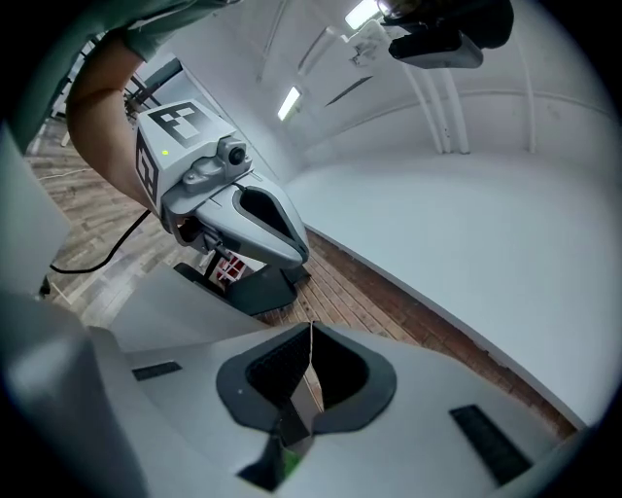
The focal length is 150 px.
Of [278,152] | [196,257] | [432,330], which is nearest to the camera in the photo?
[432,330]

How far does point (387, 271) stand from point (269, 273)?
2.492 ft

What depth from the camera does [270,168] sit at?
2.965m

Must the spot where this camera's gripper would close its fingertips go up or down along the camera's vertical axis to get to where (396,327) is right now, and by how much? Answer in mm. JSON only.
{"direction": "down", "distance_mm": 256}

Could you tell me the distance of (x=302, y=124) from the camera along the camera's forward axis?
84.61 inches

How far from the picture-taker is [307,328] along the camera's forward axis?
0.100 metres

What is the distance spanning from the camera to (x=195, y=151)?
0.087m

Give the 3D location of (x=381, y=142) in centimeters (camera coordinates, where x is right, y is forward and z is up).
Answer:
(79.9, 140.6, 127.7)

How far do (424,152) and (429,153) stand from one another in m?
0.060

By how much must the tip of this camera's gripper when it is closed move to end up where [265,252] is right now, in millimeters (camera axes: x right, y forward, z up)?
(-30, 7, 53)

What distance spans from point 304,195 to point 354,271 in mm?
1357

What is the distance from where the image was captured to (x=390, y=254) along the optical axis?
0.596m

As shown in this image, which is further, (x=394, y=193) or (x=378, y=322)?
(x=394, y=193)

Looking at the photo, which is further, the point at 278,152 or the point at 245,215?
the point at 278,152

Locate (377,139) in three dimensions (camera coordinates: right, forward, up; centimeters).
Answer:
(76.0, 141.5, 132.2)

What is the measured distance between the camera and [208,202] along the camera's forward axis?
100mm

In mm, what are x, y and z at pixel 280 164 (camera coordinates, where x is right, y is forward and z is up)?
(-731, 3002, 1951)

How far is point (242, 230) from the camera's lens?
4.18 inches

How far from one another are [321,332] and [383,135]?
6.528 feet

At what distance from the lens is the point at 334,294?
31.73 inches

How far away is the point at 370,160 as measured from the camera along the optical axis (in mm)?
1393

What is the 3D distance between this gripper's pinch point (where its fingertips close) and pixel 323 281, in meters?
0.822

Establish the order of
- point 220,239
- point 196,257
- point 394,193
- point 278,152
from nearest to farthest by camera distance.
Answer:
point 220,239 → point 394,193 → point 196,257 → point 278,152

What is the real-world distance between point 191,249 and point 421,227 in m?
2.202

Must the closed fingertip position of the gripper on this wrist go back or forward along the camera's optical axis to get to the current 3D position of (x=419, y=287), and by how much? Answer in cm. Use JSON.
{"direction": "forward", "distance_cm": 33.5}

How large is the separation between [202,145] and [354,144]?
2.278 m

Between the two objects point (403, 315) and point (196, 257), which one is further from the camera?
point (196, 257)
